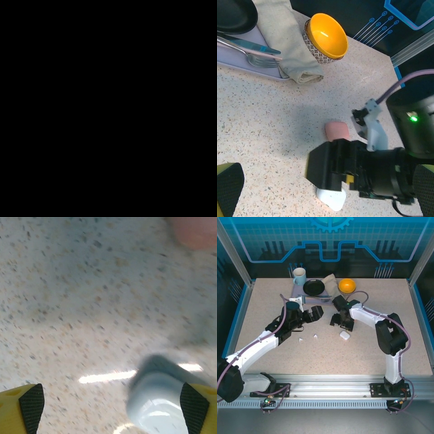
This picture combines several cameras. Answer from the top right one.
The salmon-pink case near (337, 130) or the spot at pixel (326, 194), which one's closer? the spot at pixel (326, 194)
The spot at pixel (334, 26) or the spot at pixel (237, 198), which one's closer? the spot at pixel (237, 198)
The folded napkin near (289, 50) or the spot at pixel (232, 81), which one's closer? the spot at pixel (232, 81)
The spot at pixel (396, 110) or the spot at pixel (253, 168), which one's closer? the spot at pixel (396, 110)
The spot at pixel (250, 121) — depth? 296 millimeters
